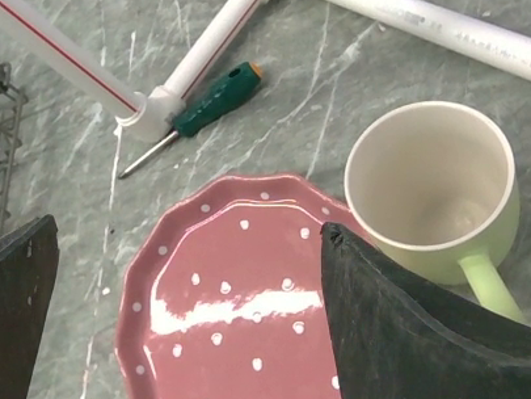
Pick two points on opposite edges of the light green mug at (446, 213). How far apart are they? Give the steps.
True span ≈ 7.6 cm
Edges: (355, 217), (517, 210)
Apparent span = √((517 − 355)² + (217 − 210)²) = 162 px
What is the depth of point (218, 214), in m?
0.407
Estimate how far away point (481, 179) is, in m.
0.332
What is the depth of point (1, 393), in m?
0.110
